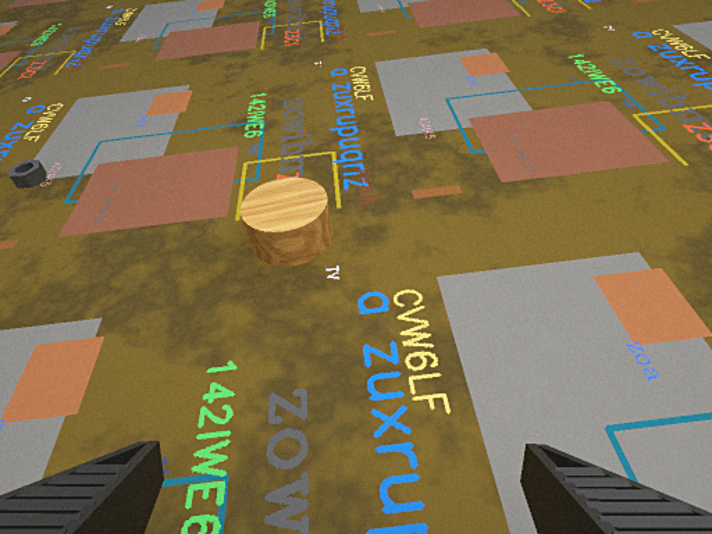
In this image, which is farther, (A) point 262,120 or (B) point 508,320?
(A) point 262,120

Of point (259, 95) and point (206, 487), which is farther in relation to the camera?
point (259, 95)

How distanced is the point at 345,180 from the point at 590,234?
14.5cm

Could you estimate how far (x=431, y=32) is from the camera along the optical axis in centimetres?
46.5

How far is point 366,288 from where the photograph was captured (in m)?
0.235

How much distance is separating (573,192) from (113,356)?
10.18 inches

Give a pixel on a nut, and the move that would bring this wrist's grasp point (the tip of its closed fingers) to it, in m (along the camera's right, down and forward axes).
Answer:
[28, 174], offset (-0.221, -0.103, 0.226)

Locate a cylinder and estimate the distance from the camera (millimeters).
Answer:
[287,221], 238 millimeters

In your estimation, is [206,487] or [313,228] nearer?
[206,487]

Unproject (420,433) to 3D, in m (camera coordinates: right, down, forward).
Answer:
(0.025, 0.063, 0.180)

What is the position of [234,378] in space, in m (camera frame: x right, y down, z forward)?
(-0.053, 0.048, 0.205)

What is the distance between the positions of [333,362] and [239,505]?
0.215 ft

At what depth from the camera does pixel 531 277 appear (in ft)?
0.756

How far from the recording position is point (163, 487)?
0.174 meters

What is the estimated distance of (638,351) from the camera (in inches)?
7.76

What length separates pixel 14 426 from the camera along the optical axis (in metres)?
0.198

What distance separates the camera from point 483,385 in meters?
0.192

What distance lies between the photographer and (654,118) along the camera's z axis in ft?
1.052

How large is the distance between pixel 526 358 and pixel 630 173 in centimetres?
15.5
